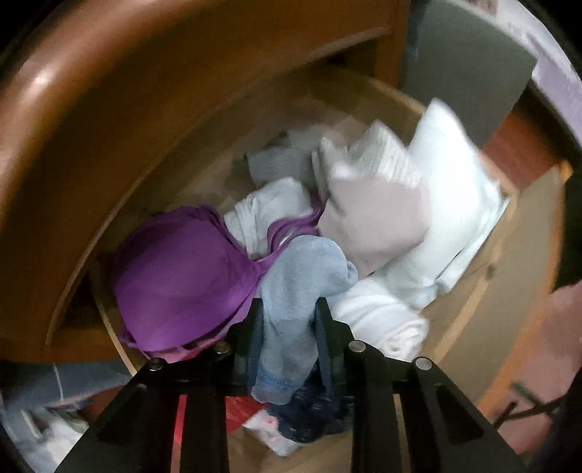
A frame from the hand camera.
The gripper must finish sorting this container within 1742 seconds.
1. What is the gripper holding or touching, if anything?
A light blue piece of fabric
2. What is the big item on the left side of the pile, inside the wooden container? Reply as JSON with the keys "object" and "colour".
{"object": "bra-like garment", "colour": "purple"}
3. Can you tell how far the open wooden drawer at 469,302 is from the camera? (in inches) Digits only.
4.9
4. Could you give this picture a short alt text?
Black gripper fingers reach into a wooden container of folded garments in white, purple, blue and red.
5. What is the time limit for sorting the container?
1742 seconds
